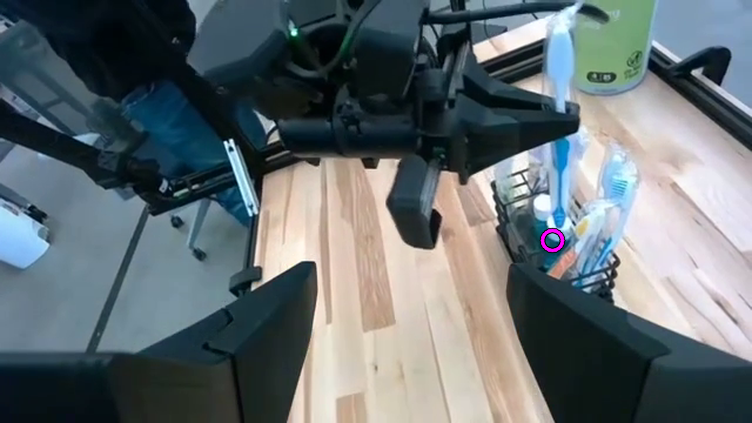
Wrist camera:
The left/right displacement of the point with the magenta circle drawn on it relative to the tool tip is 17.6 centimeters right.
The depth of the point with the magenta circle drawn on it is 40.3 centimeters.
